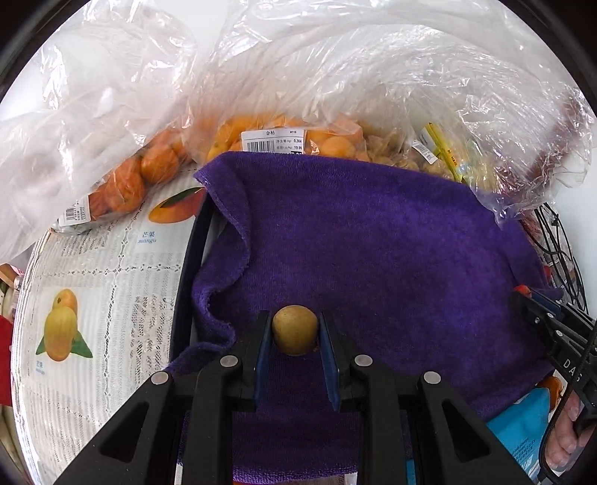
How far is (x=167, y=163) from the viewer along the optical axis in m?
0.180

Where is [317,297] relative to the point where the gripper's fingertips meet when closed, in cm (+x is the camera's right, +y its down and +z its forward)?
(1.5, -1.0, 1.5)

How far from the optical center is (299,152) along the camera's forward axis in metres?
0.179

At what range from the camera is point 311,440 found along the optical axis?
0.319 ft

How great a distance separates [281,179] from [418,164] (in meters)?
0.139

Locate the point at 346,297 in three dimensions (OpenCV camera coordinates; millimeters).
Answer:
(34, 25, 147)

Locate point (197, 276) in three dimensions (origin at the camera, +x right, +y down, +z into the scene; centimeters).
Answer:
(-5.4, 0.9, 11.9)

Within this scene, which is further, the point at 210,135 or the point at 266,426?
the point at 210,135

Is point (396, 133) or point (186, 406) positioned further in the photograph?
point (396, 133)

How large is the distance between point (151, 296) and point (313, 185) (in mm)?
151

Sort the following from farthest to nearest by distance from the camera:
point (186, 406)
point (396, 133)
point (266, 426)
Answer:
1. point (396, 133)
2. point (266, 426)
3. point (186, 406)

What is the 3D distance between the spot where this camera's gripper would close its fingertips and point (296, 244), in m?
0.056

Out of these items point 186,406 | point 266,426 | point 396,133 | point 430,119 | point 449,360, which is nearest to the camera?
point 186,406

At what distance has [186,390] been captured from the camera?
0.211 feet

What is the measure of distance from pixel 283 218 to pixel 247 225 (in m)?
0.034

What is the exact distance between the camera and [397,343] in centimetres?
13.2

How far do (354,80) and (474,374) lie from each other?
0.779ft

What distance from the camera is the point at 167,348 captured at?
0.393ft

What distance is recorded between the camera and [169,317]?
130mm

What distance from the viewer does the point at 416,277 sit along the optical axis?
0.522ft

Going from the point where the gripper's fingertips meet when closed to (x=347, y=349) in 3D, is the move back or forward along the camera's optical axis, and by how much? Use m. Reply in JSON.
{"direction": "back", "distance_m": 0.048}

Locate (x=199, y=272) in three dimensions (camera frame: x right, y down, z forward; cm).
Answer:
(-5.4, 0.7, 12.2)

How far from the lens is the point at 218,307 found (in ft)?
0.415

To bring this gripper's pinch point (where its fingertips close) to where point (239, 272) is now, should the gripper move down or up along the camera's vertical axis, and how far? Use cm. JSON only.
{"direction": "up", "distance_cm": 2.6}

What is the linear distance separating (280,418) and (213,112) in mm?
204

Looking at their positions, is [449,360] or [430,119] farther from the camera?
[430,119]

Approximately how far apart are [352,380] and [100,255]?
208mm
